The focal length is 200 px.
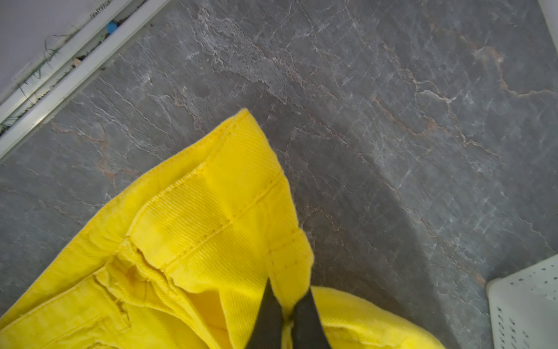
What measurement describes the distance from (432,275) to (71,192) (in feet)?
1.231

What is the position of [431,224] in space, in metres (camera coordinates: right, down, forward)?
(0.168, 0.055, 0.218)

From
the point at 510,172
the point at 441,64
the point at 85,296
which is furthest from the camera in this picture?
the point at 510,172

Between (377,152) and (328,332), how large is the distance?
15.1cm

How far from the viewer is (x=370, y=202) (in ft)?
0.671

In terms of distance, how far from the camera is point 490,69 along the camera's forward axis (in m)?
0.199

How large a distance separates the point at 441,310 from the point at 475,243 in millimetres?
87

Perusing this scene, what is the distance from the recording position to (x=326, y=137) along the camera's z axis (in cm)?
18.8

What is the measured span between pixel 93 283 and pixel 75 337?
0.045 metres

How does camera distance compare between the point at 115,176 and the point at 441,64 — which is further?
the point at 441,64

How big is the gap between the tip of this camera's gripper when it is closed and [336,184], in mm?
122

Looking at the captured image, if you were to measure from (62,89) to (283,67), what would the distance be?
0.605 feet

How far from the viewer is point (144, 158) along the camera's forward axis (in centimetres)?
17.1

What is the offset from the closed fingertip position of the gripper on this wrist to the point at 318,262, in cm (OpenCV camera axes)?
(4.0, 3.9, 11.2)

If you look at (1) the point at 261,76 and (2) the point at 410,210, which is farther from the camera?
(2) the point at 410,210

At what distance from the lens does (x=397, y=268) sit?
0.221m

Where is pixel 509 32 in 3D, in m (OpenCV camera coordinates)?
(0.231, -0.132, 0.196)

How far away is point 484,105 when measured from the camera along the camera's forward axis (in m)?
0.204

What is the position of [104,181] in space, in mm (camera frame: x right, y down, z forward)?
(-153, 8, 170)

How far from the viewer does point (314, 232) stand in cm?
20.2

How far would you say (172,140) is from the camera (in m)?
0.172

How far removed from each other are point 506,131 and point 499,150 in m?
0.020

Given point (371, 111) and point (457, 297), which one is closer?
point (371, 111)

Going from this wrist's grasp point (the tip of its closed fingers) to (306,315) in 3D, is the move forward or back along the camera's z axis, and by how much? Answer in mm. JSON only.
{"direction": "back", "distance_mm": 28}

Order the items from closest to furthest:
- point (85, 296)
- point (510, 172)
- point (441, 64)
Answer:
point (85, 296)
point (441, 64)
point (510, 172)

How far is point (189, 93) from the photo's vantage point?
168mm

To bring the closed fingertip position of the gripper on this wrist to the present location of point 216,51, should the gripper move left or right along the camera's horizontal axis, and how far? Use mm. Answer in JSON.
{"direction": "left", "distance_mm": 54}
